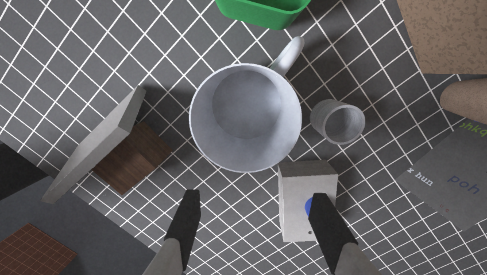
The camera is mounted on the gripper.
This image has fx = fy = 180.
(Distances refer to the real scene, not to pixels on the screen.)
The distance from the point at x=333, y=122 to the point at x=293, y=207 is 12 centimeters.
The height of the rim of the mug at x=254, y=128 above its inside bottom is 8 centimeters.
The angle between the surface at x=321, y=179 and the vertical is 90 degrees.
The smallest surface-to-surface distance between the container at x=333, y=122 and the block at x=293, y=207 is 4 centimeters.
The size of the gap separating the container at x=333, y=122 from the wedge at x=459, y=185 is 12 centimeters.
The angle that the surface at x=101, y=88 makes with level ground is 0 degrees.
